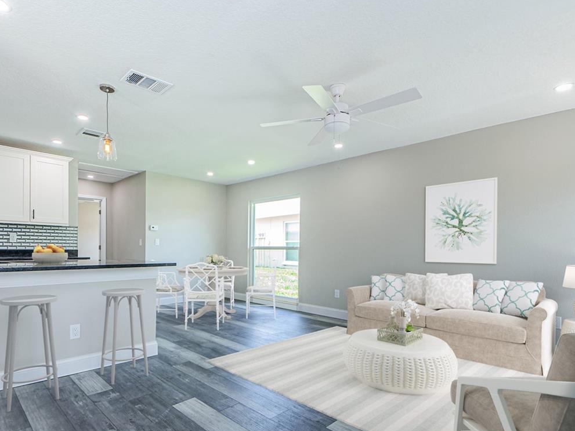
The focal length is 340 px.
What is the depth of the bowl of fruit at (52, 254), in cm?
324.8
